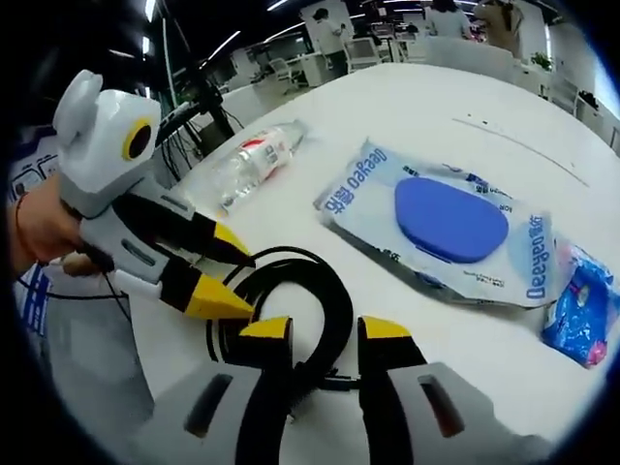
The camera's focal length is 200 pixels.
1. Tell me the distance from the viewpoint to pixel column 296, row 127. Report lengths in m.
0.270
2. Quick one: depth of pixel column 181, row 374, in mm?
122
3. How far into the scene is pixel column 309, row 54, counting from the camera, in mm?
2855
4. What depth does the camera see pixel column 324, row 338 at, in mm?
117
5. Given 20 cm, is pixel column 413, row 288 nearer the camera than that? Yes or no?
yes
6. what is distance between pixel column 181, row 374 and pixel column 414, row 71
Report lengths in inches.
37.0
